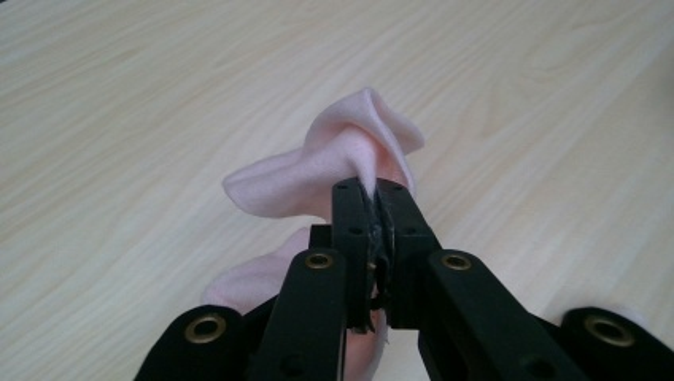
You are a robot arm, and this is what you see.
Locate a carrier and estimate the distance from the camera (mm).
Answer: I can't spot any carrier.
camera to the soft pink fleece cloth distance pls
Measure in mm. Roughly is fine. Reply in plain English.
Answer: Estimated at 130 mm.
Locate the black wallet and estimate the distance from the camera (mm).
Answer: I can't tell, because I don't see any black wallet.
